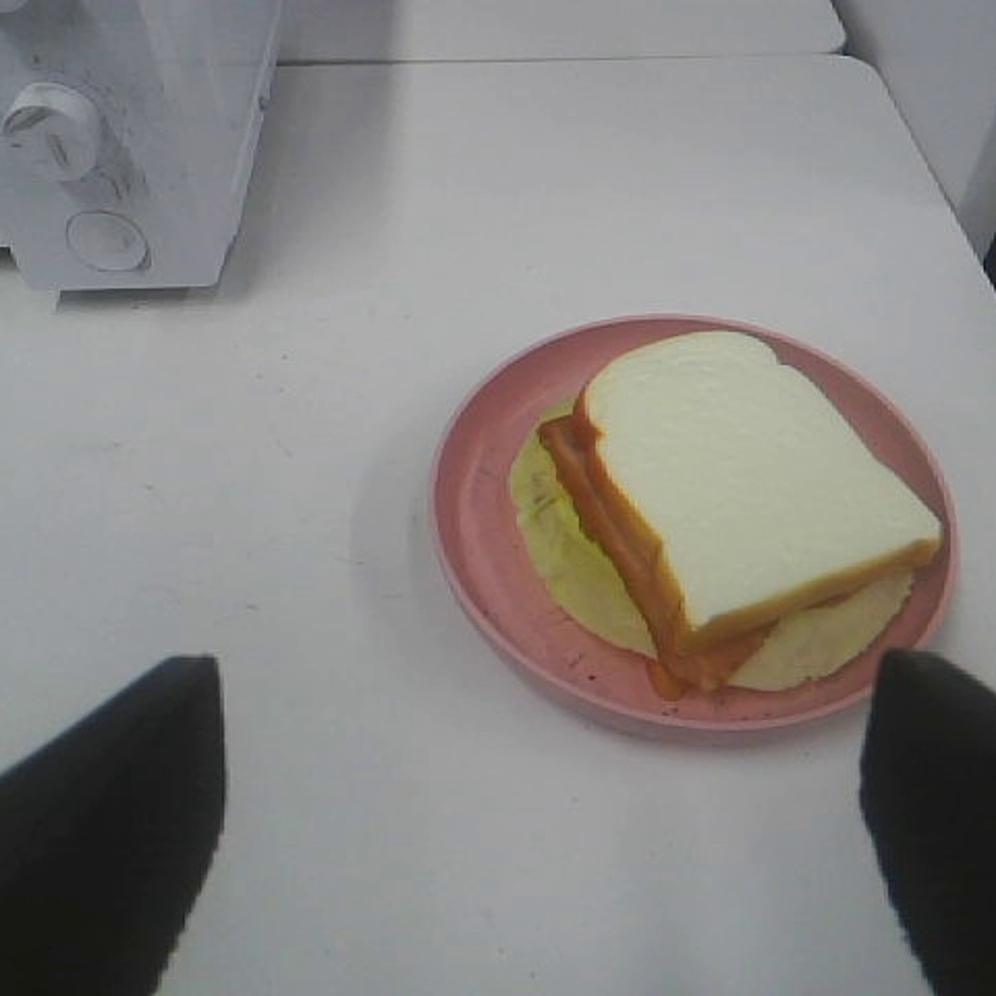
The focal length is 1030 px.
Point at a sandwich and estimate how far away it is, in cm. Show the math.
Pixel: (700, 482)
Endpoints: (587, 384), (842, 662)
Size in the image = sqrt((842 - 587)^2 + (662 - 384)^2) = 377 px
Actual size: about 14.6 cm
Depth = focal length * actual size / size in the image = 1030 * 14.6 / 377 = 39.9 cm
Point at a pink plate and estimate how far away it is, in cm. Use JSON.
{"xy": [598, 679], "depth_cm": 38.9}
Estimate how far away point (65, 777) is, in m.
0.09
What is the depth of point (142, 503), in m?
0.45
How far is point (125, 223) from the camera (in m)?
0.48
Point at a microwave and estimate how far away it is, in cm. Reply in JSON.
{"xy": [69, 133], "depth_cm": 43.0}
